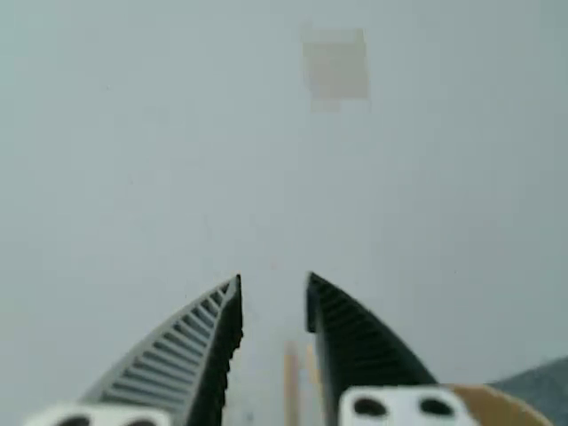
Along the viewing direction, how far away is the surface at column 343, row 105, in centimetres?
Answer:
Estimated at 35.7 cm.
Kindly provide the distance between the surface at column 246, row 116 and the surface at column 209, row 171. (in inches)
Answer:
Roughly 2.2 in in a straight line.
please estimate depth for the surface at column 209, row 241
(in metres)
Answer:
About 0.349 m.
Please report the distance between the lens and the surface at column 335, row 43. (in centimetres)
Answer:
That's 34.5 cm.
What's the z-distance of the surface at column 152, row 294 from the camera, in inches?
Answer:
Its depth is about 13.6 in.
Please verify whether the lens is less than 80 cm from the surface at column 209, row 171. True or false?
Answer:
true
